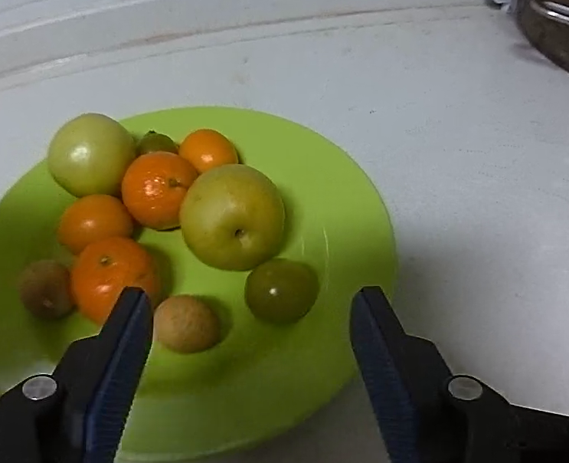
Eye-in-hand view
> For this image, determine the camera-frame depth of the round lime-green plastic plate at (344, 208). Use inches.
about 9.5 in
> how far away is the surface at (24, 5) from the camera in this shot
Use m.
about 0.358 m
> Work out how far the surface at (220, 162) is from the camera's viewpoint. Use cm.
about 25.0 cm
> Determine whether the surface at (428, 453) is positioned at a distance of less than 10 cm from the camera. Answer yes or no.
yes
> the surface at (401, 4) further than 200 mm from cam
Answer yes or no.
yes
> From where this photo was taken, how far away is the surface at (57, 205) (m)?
about 0.253 m
